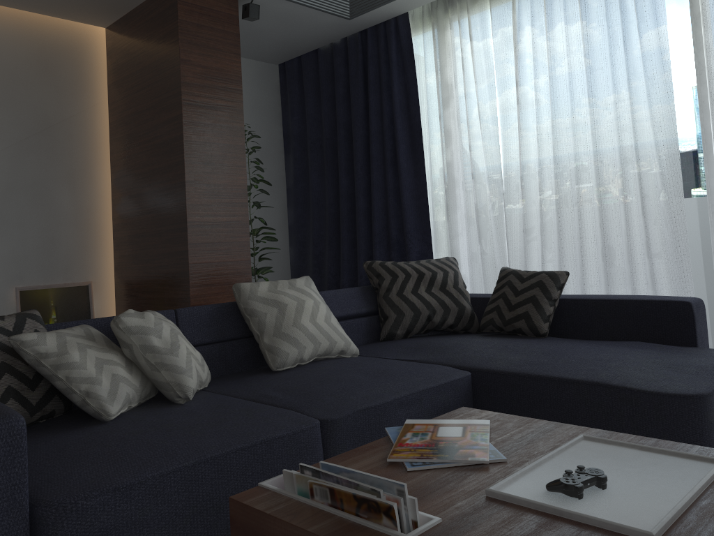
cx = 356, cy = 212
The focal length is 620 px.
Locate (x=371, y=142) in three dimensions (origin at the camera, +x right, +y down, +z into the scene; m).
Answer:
(0.12, -0.55, 4.83)

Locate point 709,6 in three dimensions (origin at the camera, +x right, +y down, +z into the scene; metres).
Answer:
(1.84, -1.08, 3.22)

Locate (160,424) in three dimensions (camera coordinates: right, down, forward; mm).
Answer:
(-590, 635, 1850)

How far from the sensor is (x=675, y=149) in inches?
133

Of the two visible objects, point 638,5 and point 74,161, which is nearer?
point 638,5

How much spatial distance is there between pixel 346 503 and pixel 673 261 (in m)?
2.90

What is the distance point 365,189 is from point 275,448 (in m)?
3.29

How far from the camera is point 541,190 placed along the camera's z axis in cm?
393

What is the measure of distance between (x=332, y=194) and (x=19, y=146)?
234cm

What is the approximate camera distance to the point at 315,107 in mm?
5364

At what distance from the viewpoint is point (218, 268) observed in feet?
12.7

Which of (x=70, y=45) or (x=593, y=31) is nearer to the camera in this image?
(x=593, y=31)

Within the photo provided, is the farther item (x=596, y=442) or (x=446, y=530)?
(x=596, y=442)

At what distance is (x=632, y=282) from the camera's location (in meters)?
3.53

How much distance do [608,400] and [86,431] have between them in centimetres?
170

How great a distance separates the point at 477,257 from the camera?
4.31 metres

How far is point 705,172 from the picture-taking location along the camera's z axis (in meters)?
3.35

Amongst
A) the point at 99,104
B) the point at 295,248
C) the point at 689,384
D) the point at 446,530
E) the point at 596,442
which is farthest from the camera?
the point at 295,248

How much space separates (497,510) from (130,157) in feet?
12.4

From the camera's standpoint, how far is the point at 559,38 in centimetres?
387

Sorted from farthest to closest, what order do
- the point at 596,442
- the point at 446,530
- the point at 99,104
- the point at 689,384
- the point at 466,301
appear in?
the point at 99,104 > the point at 466,301 > the point at 689,384 > the point at 596,442 > the point at 446,530

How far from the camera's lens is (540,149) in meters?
3.94

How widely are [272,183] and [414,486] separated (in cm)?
448
